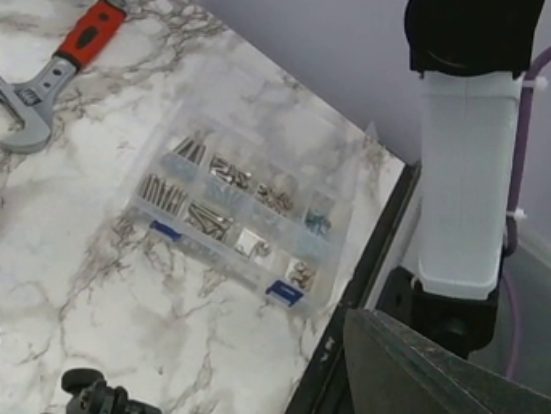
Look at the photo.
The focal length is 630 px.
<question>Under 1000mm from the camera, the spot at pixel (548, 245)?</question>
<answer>yes</answer>
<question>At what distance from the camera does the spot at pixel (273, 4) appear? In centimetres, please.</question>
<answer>77.6cm.</answer>
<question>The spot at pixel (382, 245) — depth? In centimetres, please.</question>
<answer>About 69.7cm.</answer>
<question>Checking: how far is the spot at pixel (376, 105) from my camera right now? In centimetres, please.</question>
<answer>I'd say 81.0cm.</answer>
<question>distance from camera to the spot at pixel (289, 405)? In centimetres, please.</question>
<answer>The camera is 53.5cm from the spot at pixel (289, 405).</answer>
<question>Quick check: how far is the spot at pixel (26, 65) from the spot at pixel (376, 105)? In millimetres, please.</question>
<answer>That's roughly 423mm.</answer>
